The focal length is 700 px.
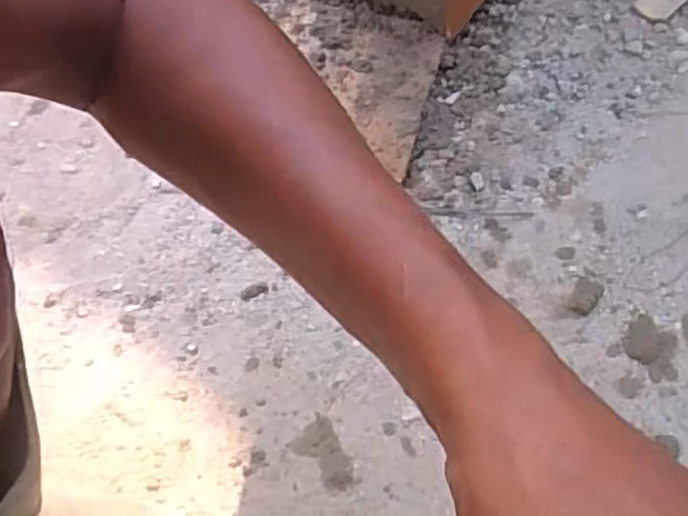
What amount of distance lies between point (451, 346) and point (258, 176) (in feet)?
0.341

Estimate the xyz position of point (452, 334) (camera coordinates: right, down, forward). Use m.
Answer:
(0.031, 0.021, 0.195)

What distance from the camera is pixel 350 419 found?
1.893 feet

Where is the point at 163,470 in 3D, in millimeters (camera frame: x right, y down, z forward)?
(-137, 165, 562)

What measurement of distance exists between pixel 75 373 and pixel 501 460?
0.515m

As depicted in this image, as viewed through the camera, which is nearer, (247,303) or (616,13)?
(247,303)

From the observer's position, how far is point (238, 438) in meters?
0.573

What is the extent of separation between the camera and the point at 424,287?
0.671ft

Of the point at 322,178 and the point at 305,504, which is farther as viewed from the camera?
the point at 305,504

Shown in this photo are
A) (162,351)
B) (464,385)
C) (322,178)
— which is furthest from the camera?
(162,351)

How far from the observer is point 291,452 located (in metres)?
0.564

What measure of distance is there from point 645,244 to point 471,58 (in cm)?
26.9

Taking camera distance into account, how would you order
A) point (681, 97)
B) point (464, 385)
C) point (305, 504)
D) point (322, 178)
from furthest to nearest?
point (681, 97) → point (305, 504) → point (322, 178) → point (464, 385)

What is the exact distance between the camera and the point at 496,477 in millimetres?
176

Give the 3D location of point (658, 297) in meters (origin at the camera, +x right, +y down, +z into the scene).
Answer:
(0.280, 0.035, 0.598)

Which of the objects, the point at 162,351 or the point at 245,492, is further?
the point at 162,351

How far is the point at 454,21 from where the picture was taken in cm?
72.8

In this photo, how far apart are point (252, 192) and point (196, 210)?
43.1 centimetres

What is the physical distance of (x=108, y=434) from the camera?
583 millimetres

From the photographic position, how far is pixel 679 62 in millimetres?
698

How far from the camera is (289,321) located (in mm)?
625

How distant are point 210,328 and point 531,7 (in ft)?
1.595

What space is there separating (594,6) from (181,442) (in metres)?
0.599
